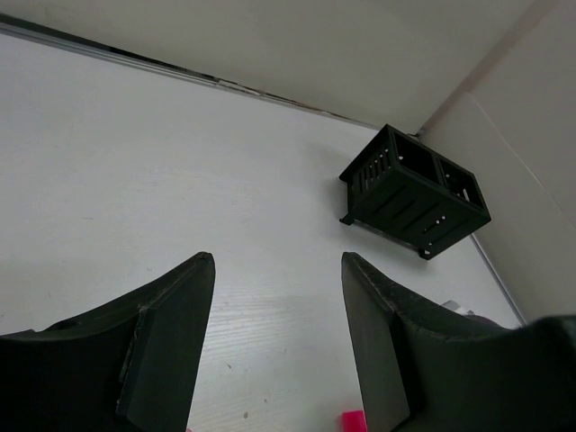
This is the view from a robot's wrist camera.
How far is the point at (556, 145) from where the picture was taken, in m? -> approx. 0.668 metres
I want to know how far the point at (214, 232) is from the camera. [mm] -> approx. 424 millimetres
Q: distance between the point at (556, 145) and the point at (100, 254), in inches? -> approx. 31.1 inches
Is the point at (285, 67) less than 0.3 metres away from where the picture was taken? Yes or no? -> no
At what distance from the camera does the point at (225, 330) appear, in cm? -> approx. 36.2 centimetres
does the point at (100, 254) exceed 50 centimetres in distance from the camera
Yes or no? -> no
